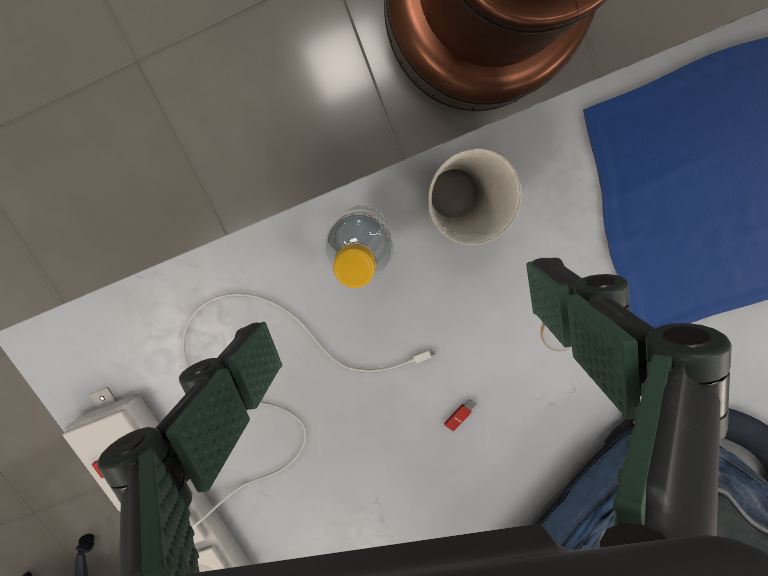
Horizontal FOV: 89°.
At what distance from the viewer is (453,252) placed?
50.2 centimetres

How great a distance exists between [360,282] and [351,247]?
0.026 m

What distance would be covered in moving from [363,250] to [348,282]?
0.026 m

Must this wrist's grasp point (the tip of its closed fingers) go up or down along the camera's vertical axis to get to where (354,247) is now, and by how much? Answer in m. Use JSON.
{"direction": "up", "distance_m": 0.045}

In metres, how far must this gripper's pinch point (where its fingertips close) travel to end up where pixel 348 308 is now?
0.355

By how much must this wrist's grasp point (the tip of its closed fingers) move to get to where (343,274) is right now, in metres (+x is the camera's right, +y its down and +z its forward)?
(-0.035, -0.026, 0.116)

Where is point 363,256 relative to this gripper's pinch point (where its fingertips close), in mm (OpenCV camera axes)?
(-20, -39, 112)

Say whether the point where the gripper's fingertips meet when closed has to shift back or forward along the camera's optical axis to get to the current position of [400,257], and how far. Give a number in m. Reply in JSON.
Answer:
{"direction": "forward", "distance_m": 0.333}

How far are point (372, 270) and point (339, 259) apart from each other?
25mm

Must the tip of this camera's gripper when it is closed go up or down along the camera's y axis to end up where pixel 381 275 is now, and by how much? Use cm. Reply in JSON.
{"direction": "up", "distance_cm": 3.2}

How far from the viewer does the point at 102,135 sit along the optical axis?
1150 millimetres

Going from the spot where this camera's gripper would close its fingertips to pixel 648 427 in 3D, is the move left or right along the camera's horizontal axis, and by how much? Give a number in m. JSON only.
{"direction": "right", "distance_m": 0.043}

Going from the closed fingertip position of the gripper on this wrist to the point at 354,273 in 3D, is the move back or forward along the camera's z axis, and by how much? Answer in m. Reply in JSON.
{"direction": "forward", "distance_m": 0.116}

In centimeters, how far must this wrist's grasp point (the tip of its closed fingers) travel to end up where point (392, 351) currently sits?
37.6

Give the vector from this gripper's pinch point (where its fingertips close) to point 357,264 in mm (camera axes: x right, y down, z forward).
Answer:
(-25, -33, 114)

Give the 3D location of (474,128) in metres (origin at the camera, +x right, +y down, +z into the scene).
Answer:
(0.270, -0.477, 1.164)

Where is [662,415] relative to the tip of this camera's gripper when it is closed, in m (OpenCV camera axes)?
(0.047, 0.008, -0.096)

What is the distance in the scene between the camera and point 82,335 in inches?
20.62

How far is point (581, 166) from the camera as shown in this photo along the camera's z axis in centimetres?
47.6

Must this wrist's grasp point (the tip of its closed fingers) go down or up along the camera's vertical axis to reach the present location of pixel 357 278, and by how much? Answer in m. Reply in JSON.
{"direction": "up", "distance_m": 0.023}
